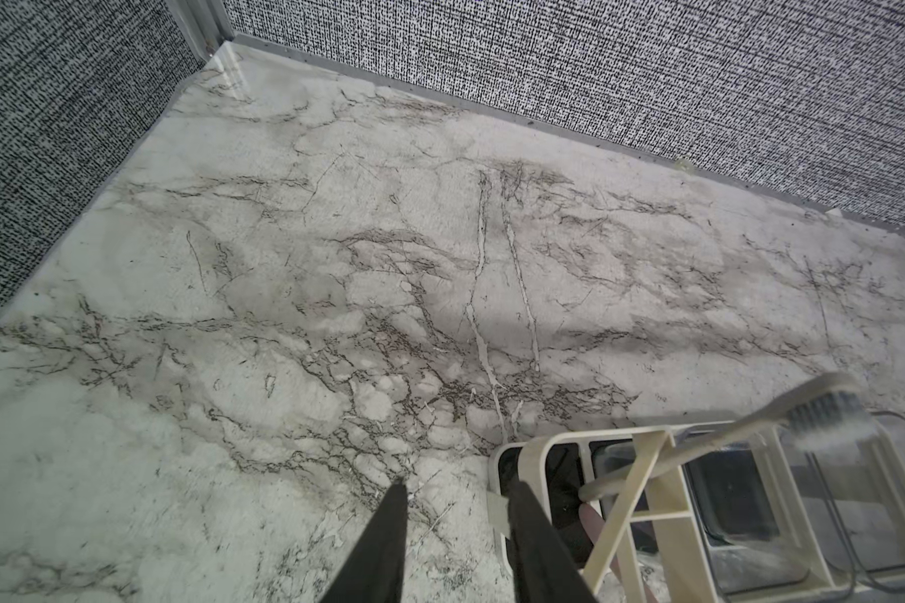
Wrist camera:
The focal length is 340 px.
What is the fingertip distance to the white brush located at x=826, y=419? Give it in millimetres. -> approximately 112 mm
